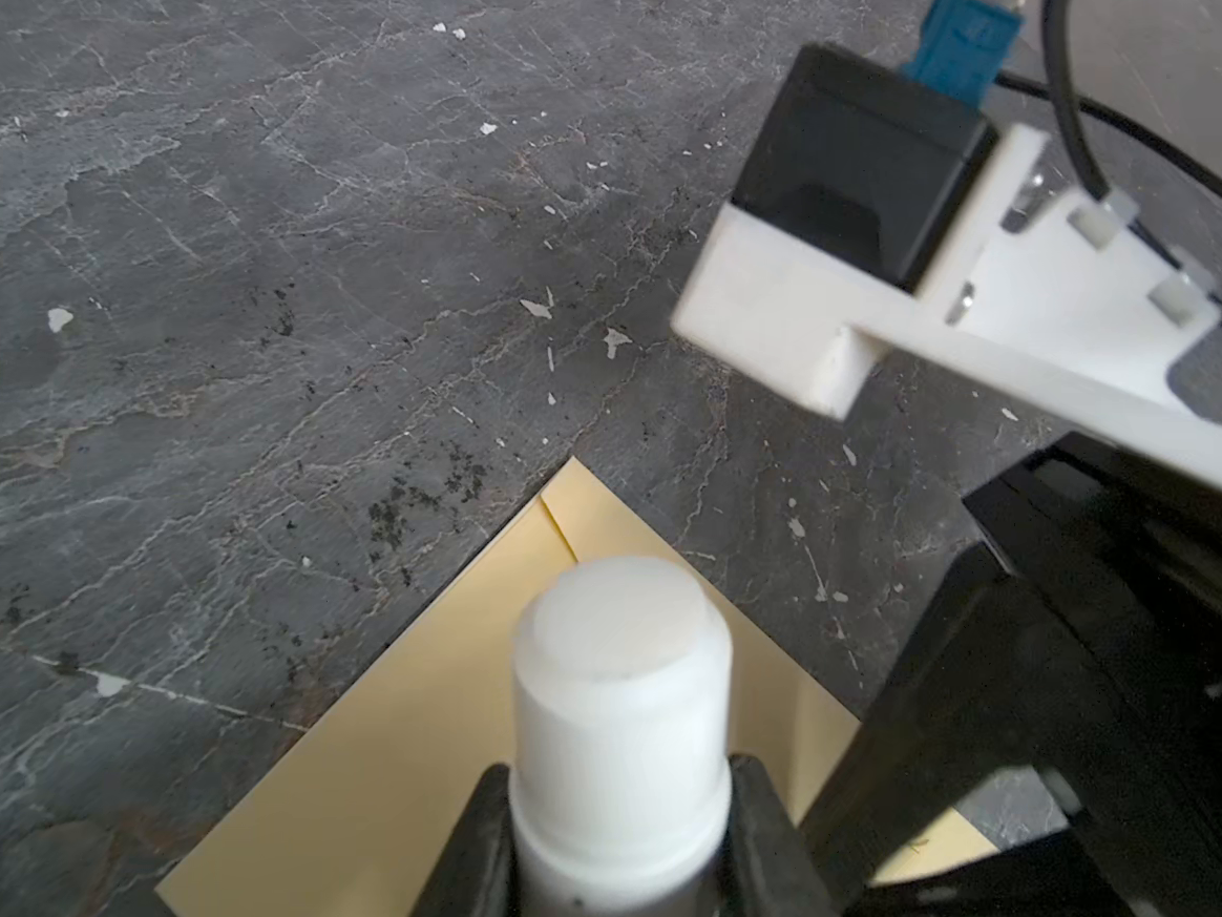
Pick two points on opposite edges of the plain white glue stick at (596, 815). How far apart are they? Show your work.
True size ≈ 2.2 cm
Edge pixels: (512, 815), (726, 817)
Size in pixels = √((726 - 512)² + (817 - 815)²) = 214 px
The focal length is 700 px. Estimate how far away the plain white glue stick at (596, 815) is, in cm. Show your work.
Distance from the camera = focal length × true size / size in pixels = 700 × 2.2 / 214 = 7.2 cm
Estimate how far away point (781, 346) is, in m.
0.105
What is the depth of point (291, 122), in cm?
21.1
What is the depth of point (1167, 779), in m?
0.093
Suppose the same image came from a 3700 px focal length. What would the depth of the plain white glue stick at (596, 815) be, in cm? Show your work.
Distance from the camera = focal length × true size / size in pixels = 3700 × 2.2 / 214 = 38.0 cm
